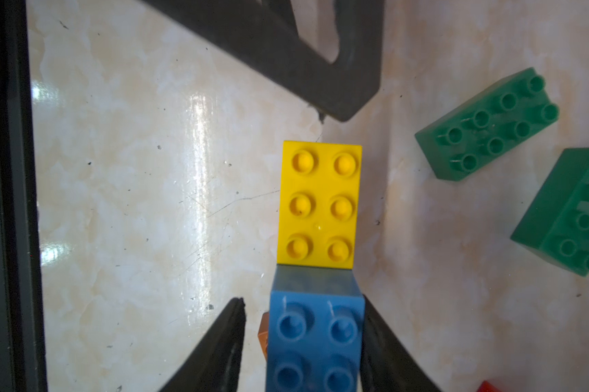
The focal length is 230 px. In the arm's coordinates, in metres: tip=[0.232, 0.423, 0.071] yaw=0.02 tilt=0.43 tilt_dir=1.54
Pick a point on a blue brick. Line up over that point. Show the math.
Blue brick: pixel (315, 340)
Where the gripper would land: (300, 312)
Error right in the picture ≈ 0.005 m
Error up in the picture ≈ 0.003 m
Picture right, in the arm's axes = (cos(yaw), sin(yaw)) = (cos(0.02), sin(0.02)) = (1.000, 0.020)
Picture up, in the arm's axes = (-sin(yaw), cos(yaw)) = (-0.020, 1.000)
Move = error right * picture right + error up * picture up = 0.005 * (1.000, 0.020) + 0.003 * (-0.020, 1.000) = (0.005, 0.003) m
Goal = tip + move = (0.232, 0.423) + (0.005, 0.003) = (0.237, 0.426) m
Length of the move = sqrt(0.005^2 + 0.003^2) = 0.006 m
Lined up before the move (within 0.02 m)? 0.006 < 0.02, so yes
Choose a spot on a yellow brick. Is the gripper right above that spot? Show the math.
Yellow brick: pixel (319, 201)
Where the gripper would land: (300, 312)
Error right in the picture ≈ 0.008 m
Error up in the picture ≈ 0.043 m
Picture right, in the arm's axes = (cos(yaw), sin(yaw)) = (cos(0.02), sin(0.02)) = (1.000, 0.020)
Picture up, in the arm's axes = (-sin(yaw), cos(yaw)) = (-0.020, 1.000)
Move = error right * picture right + error up * picture up = 0.008 * (1.000, 0.020) + 0.043 * (-0.020, 1.000) = (0.007, 0.043) m
Goal = tip + move = (0.232, 0.423) + (0.007, 0.043) = (0.239, 0.466) m
Length of the move = sqrt(0.007^2 + 0.043^2) = 0.044 m
Lined up (within 0.02 m)? 0.044 >= 0.02, so no
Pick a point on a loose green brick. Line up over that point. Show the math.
Loose green brick: pixel (486, 125)
Where the gripper would land: (300, 312)
Error right in the picture ≈ 0.101 m
Error up in the picture ≈ 0.079 m
Picture right, in the arm's axes = (cos(yaw), sin(yaw)) = (cos(0.02), sin(0.02)) = (1.000, 0.020)
Picture up, in the arm's axes = (-sin(yaw), cos(yaw)) = (-0.020, 1.000)
Move = error right * picture right + error up * picture up = 0.101 * (1.000, 0.020) + 0.079 * (-0.020, 1.000) = (0.099, 0.081) m
Goal = tip + move = (0.232, 0.423) + (0.099, 0.081) = (0.331, 0.504) m
Length of the move = sqrt(0.099^2 + 0.081^2) = 0.128 m
Lined up before the move (within 0.02 m)? 0.128 >= 0.02, so no
